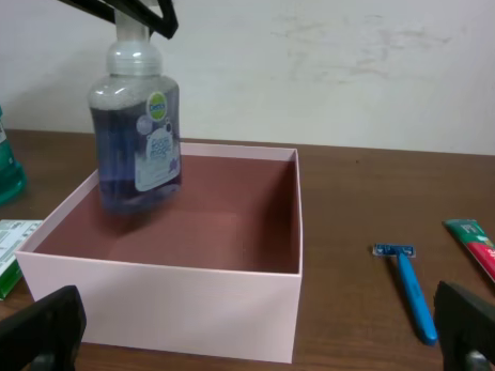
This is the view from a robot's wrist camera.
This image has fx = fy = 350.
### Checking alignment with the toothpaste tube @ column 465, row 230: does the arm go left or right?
Right

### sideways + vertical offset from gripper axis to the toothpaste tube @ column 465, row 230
24.2 cm right, 14.6 cm down

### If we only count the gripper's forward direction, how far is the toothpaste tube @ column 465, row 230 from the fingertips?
About 26.1 cm

